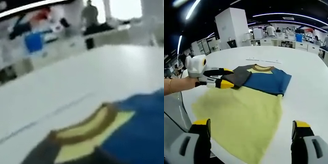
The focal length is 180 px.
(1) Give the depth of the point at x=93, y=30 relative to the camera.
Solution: 2.86 m
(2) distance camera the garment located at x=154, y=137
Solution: 0.22 m
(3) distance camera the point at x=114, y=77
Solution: 0.50 m
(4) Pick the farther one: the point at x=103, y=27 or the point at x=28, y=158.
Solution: The point at x=103, y=27
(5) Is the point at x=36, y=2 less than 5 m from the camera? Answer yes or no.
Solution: No
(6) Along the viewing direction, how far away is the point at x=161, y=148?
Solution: 0.19 m
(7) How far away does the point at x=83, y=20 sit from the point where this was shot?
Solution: 4.78 m
